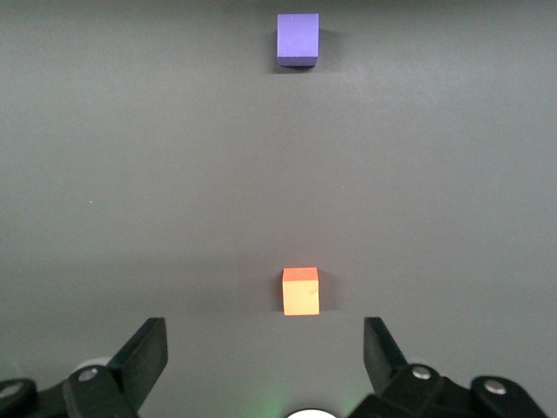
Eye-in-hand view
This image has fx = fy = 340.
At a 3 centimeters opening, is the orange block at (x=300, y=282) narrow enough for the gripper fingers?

no

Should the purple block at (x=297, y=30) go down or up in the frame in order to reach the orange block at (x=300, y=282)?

down

